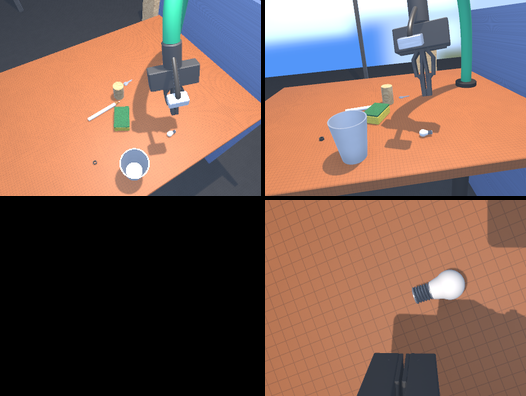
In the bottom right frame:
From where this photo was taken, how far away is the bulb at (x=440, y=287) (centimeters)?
21.7 centimeters.
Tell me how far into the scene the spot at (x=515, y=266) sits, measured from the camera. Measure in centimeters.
22.3 centimeters.
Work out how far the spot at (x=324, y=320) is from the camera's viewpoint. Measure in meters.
0.256 meters.
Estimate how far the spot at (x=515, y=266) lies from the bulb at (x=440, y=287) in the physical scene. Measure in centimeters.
5.3 centimeters.
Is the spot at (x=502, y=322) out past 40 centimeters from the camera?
No.
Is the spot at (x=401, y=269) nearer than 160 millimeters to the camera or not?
No.
